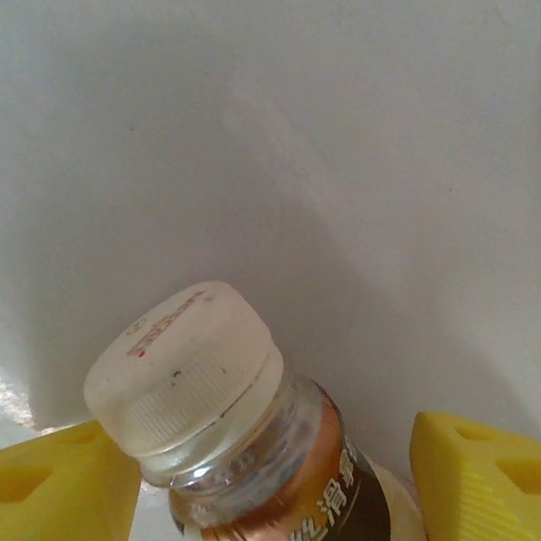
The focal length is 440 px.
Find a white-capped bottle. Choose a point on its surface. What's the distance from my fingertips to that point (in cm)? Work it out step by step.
Where the fingertips would meet: at (275, 434), depth ≈ 9.4 cm
White-capped bottle: at (193, 391), depth ≈ 6.5 cm
Forward = object depth - fingertip depth = 6.5 - 9.4 = -2.9 cm
Right of the fingertips ≈ -1.2 cm
Down from the fingertips ≈ -1.7 cm
Total distance = sqrt(forward^2 + right^2 + down^2) = sqrt((-2.9)^2 + (-1.2)^2 + (-1.7)^2) = 3.6 cm
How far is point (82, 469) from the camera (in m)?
0.068
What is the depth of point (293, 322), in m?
0.099
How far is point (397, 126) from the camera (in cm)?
8.9
